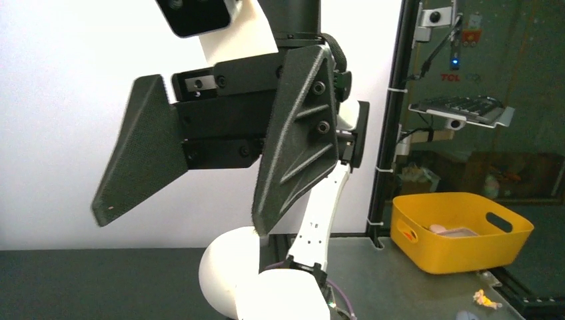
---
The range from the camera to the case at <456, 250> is 0.65m.
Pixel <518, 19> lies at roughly 2.45m from the camera.
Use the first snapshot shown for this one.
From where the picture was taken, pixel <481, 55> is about 2.51m away.
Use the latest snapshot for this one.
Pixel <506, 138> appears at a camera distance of 2.88m.
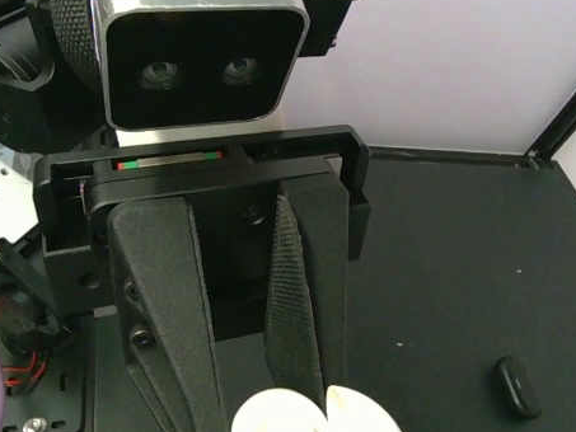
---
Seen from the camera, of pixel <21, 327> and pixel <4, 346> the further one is pixel <4, 346>.
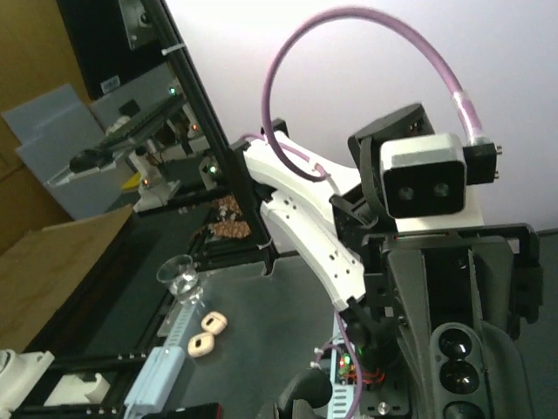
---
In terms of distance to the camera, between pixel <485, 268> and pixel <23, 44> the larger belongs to pixel <23, 44>.
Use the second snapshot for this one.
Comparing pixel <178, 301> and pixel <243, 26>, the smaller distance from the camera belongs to pixel <243, 26>.
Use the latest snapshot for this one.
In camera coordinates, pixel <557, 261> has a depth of 0.64m.
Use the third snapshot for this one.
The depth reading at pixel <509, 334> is 0.19m.
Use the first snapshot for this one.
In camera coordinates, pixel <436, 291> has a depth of 0.64m.
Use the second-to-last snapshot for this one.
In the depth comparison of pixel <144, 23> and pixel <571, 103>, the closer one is pixel <144, 23>.
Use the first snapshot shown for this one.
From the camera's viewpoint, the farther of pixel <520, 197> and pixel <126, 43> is pixel <520, 197>.
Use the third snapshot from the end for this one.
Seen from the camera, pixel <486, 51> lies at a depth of 2.51m.
